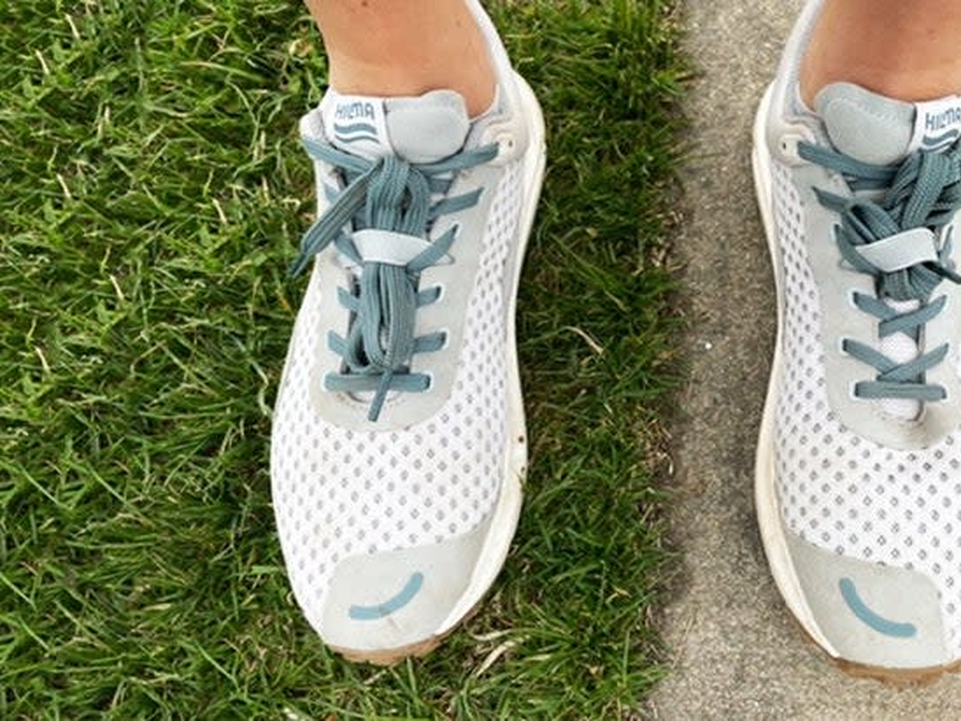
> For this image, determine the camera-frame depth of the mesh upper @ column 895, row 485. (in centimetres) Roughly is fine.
About 63 centimetres.
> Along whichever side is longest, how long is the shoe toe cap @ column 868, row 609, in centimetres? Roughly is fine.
About 7 centimetres.
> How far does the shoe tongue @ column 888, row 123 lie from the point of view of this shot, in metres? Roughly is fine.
About 0.61 metres.
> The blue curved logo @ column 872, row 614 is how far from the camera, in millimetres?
About 626 millimetres.
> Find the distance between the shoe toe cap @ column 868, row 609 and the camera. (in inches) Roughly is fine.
About 25 inches.
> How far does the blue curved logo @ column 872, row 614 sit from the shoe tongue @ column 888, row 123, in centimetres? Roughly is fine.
About 18 centimetres.
